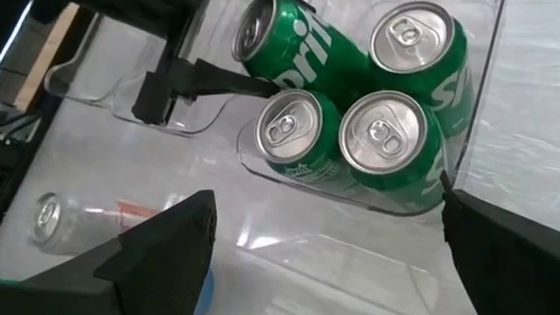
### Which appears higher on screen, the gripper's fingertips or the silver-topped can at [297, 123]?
the silver-topped can at [297, 123]

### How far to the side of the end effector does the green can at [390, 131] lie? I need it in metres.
right by 0.044 m

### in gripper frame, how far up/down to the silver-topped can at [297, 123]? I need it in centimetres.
down by 2.2 cm

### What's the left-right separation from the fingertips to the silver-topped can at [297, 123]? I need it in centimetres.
left by 1.2 cm

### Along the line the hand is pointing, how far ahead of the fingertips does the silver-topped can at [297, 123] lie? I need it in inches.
5.8 in

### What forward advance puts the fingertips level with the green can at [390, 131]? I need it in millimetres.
114 mm

